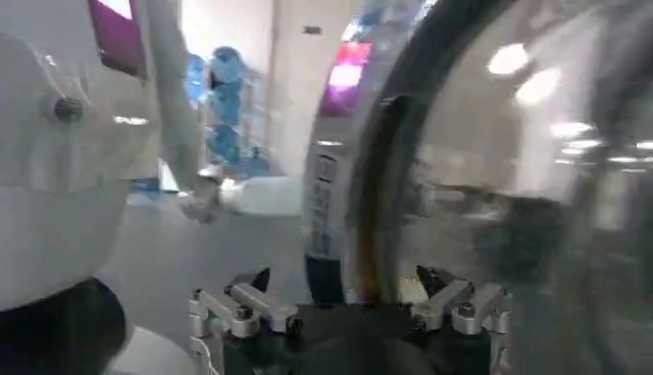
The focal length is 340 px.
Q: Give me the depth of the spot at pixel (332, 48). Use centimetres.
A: The spot at pixel (332, 48) sits about 348.1 cm away.
